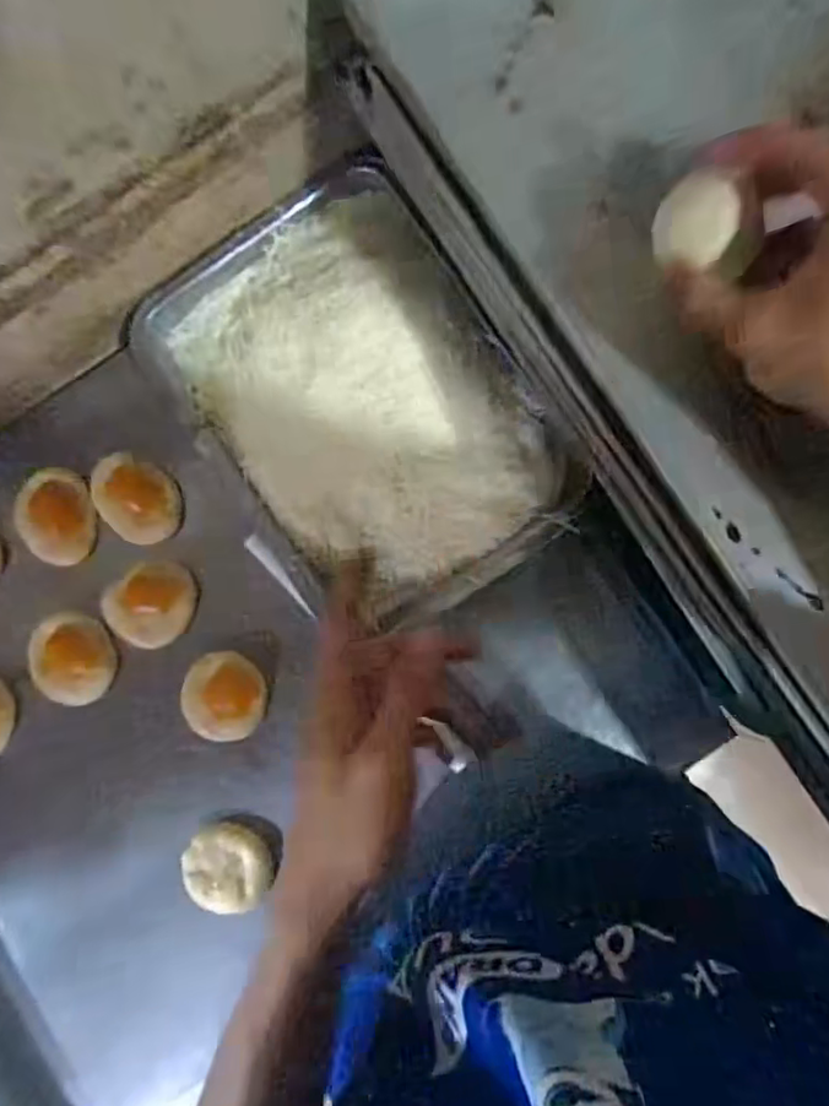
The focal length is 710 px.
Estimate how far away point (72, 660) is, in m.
0.58
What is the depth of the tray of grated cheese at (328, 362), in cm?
56.4
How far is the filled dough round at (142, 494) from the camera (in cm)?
60.0
